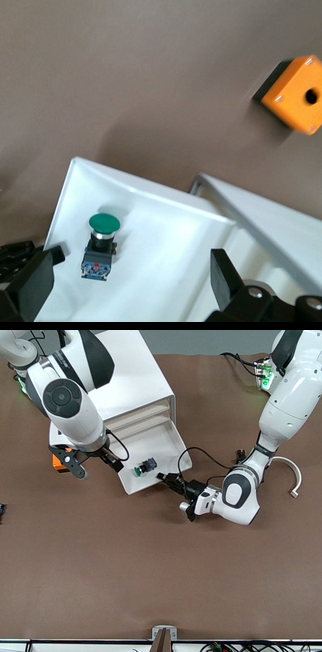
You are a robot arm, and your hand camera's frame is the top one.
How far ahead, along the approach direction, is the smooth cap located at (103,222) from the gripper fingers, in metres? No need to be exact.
Approximately 0.14 metres.

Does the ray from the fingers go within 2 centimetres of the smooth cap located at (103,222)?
No.

